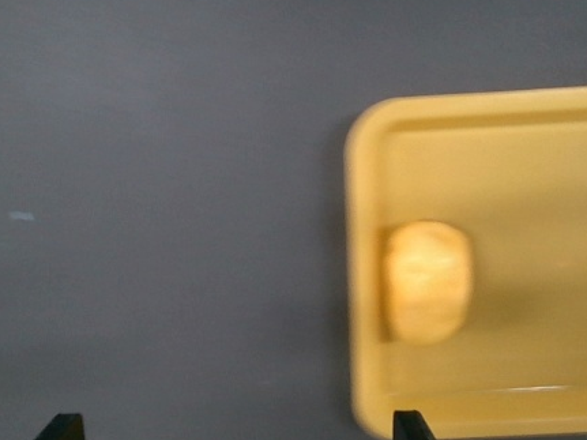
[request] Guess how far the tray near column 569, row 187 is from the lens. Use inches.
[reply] ~15.8 in
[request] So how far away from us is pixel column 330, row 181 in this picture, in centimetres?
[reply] ~40.4 cm
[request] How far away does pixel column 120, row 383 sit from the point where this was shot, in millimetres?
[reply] ~434 mm
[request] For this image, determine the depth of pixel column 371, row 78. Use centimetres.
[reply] ~39.0 cm
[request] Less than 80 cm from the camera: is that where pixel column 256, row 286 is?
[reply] Yes
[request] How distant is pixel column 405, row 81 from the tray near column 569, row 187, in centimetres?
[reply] ~14.7 cm
